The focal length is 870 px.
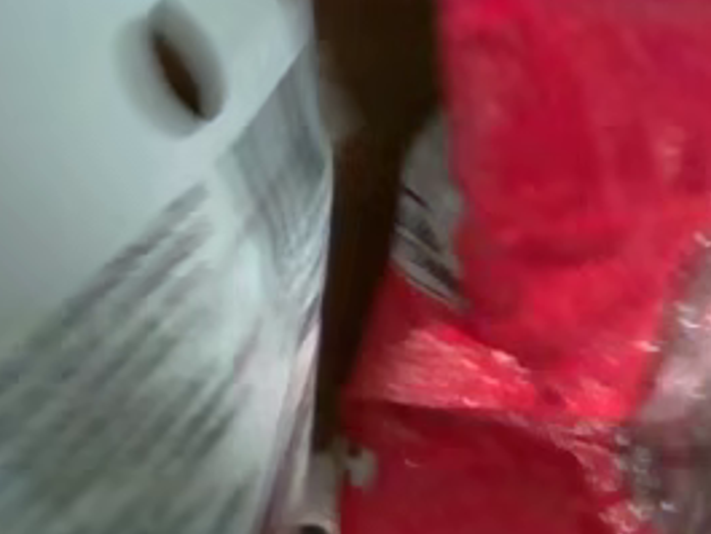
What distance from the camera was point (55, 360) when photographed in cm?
7.2

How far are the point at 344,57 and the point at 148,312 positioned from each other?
49 millimetres

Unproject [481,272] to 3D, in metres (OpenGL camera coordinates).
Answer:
(0.014, -0.001, -0.100)

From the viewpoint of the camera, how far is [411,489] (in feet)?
0.416

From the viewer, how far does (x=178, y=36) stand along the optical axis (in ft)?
0.260

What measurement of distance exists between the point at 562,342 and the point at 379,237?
0.034 meters

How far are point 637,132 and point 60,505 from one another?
0.204 feet

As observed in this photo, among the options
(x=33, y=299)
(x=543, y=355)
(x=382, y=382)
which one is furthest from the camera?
(x=382, y=382)

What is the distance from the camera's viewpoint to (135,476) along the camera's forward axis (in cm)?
7.6

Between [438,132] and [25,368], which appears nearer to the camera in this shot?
[25,368]

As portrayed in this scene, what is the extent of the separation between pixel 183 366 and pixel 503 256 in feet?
0.120

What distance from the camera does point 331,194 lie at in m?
0.114

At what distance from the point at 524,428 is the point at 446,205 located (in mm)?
32

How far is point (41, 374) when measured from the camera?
0.072 metres

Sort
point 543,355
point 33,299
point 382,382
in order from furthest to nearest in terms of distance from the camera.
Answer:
point 382,382 > point 543,355 > point 33,299

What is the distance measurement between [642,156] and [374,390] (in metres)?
0.054

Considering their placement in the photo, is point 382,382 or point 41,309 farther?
point 382,382

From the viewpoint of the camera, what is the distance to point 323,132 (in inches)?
4.35

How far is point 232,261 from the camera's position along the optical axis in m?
0.080

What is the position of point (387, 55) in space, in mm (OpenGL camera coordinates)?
(4, 27, -112)

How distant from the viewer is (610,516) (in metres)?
0.121

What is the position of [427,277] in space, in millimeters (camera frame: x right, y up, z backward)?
(9, -1, -116)
